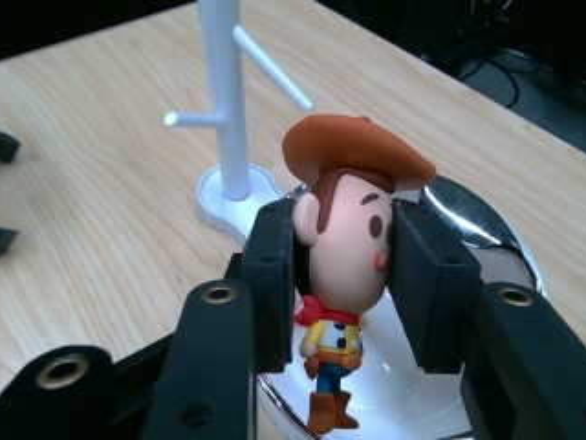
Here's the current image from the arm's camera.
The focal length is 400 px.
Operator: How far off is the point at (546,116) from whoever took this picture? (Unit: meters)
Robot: The camera sees the point at (546,116) at a depth of 1.40 m.
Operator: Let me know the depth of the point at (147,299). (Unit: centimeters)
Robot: The estimated depth of the point at (147,299) from the camera is 26 cm.
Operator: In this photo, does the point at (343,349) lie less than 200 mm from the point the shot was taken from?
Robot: yes
